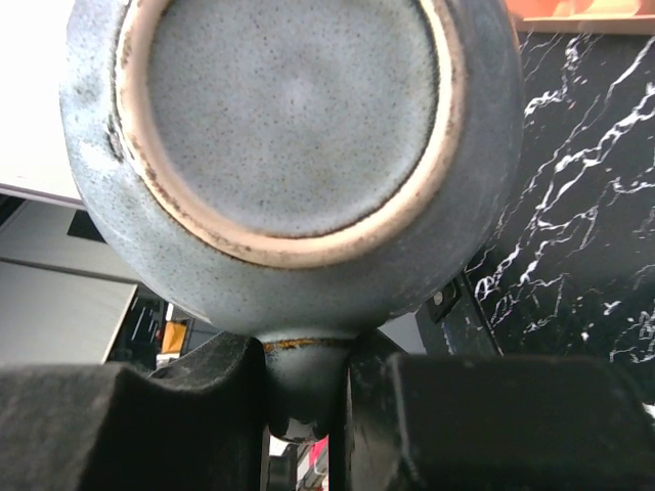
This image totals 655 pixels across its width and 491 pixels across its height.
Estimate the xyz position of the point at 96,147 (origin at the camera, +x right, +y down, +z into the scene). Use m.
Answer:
(-0.045, -0.020, 0.078)

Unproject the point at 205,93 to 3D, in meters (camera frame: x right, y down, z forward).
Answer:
(-0.023, -0.029, 0.075)

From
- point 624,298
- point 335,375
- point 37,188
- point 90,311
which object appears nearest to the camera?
point 335,375

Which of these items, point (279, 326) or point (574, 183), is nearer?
point (279, 326)

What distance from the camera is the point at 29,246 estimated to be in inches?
132.84

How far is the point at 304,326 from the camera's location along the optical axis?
0.292ft

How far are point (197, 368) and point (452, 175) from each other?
0.06 meters

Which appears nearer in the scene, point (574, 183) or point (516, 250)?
point (574, 183)

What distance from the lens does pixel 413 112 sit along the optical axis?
0.08 meters

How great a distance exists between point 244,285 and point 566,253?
39.5 centimetres

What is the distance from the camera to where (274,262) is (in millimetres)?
78

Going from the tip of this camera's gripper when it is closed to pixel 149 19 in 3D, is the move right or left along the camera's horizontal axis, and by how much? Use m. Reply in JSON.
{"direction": "left", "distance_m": 0.024}

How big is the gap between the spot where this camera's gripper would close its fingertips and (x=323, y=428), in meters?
0.06

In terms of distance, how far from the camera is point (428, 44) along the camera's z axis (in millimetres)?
76

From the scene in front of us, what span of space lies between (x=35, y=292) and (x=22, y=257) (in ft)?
1.27

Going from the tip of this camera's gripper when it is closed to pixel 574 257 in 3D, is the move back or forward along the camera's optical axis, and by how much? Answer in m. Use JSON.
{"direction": "forward", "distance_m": 0.229}

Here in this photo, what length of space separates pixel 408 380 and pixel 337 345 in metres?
0.06

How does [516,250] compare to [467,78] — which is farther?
[516,250]

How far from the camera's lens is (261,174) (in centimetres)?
7.7

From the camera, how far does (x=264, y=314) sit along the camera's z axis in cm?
8.6

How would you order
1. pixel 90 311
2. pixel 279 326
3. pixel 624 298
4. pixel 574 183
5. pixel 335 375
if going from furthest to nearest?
pixel 90 311 > pixel 574 183 > pixel 624 298 > pixel 279 326 > pixel 335 375

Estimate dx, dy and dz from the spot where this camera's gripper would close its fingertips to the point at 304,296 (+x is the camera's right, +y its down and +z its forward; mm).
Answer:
(3, -7, -66)

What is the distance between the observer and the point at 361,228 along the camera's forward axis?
79mm

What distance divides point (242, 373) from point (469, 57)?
72mm

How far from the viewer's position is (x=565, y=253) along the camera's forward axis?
0.39 m

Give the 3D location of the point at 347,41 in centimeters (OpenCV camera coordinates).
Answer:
(0.4, -3.9, 7.5)

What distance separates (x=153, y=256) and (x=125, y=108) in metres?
0.03
